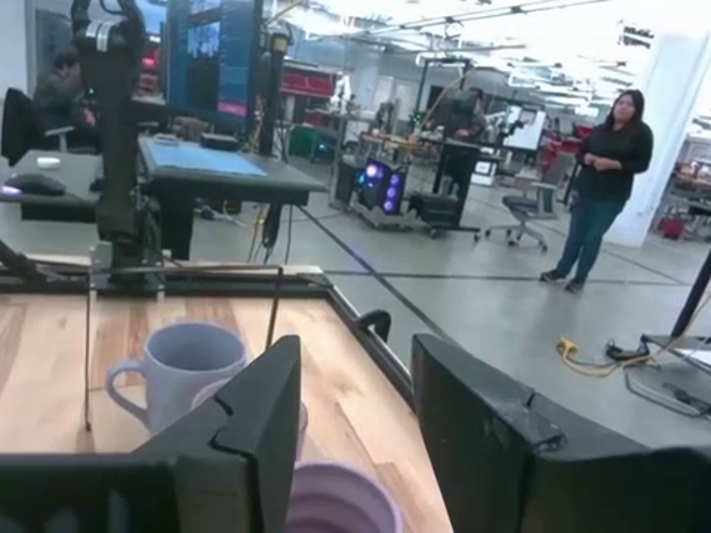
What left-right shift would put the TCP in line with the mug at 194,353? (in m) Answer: Left by 0.121 metres.
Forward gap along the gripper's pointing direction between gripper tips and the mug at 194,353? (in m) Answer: 0.307 metres.
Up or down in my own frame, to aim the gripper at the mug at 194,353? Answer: Down.
